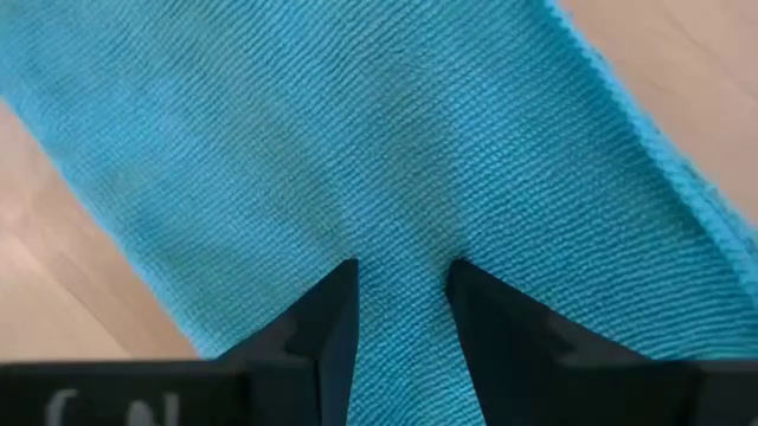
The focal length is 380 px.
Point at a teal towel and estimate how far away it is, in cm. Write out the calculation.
Position in the image: (450, 154)
Edges: (91, 212), (732, 212)
Size in the image = 732 − 91 = 641 px
True size ≈ 19.2 cm
Depth = focal length × true size / size in the image = 380 × 19.2 / 641 = 11.4 cm
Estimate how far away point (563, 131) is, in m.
0.102
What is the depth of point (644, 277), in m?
0.103
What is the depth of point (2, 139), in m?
0.133
